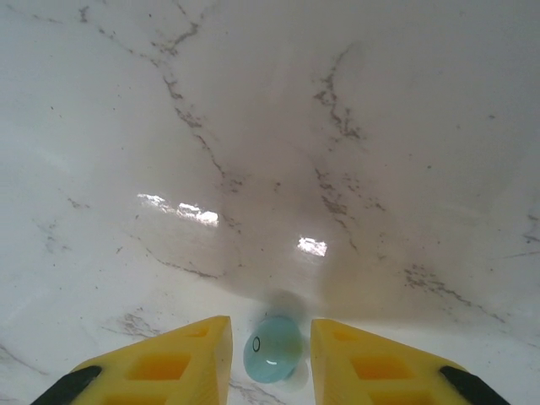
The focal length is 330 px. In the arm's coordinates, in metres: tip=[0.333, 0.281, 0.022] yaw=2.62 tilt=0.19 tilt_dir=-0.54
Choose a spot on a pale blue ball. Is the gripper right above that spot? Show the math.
Pale blue ball: at (272, 350)
Going straight down, the gripper lands at: (274, 327)
Offset right in the picture ≈ 0.000 m
Offset up in the picture ≈ -0.002 m
Picture right, in the arm's axes = (cos(yaw), sin(yaw)) = (cos(2.62), sin(2.62)) = (-0.867, 0.498)
Picture up, in the arm's axes = (-sin(yaw), cos(yaw)) = (-0.498, -0.867)
Move = offset right · picture right + offset up · picture up = 0.000 · (-0.867, 0.498) + (-0.002) · (-0.498, -0.867) = (0.001, 0.002) m
Goal = tip + move = (0.333, 0.281) + (0.001, 0.002) = (0.334, 0.283) m
Distance to move = √(0.001² + 0.002²) = 0.002 m
Lined up (within 0.02 m)? 0.002 < 0.02, so yes
